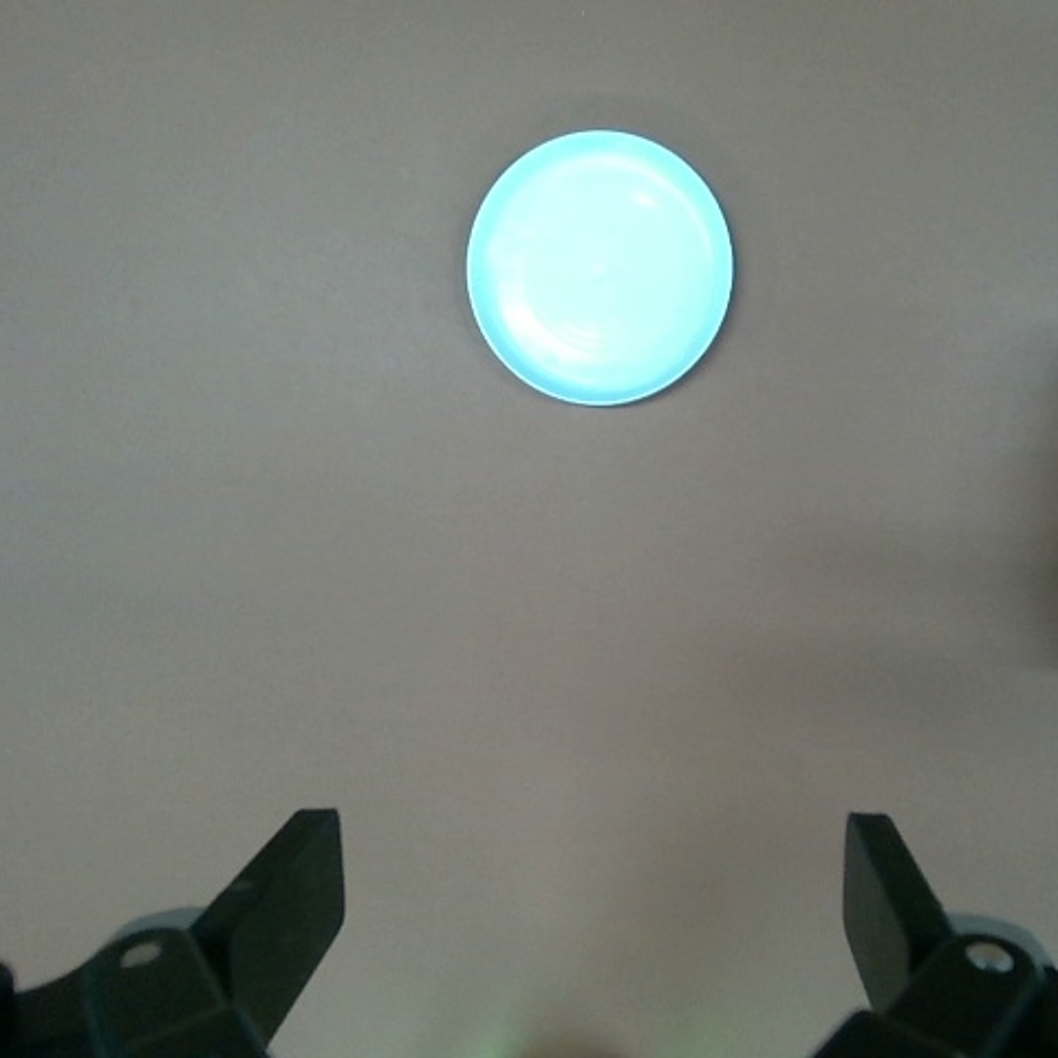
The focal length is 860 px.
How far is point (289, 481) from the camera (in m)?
0.636
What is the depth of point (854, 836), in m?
0.145
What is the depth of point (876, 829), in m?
0.142
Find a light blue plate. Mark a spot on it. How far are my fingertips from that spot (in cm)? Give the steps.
Where the fingertips would meet: pixel (592, 861), depth ≈ 16.4 cm
Light blue plate: pixel (602, 243), depth ≈ 59.8 cm
Ahead = object depth - fingertip depth = 59.8 - 16.4 = 43.4 cm
Right of the fingertips ≈ -2.0 cm
Down from the fingertips ≈ -26.9 cm
Straight-line distance = sqrt(ahead^2 + right^2 + down^2) = sqrt(43.4^2 + (-2.0)^2 + (-26.9)^2) = 51.1 cm
